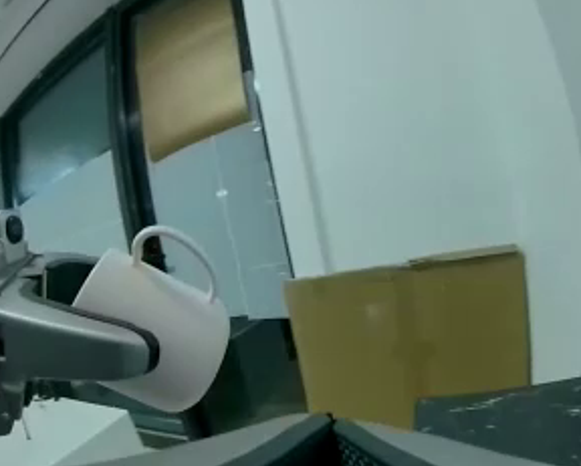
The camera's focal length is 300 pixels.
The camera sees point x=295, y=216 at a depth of 84.3 centimeters.
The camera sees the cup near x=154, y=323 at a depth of 15.3 centimeters.
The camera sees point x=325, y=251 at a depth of 82.4 centimeters.
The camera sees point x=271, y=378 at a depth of 137.2 centimeters.
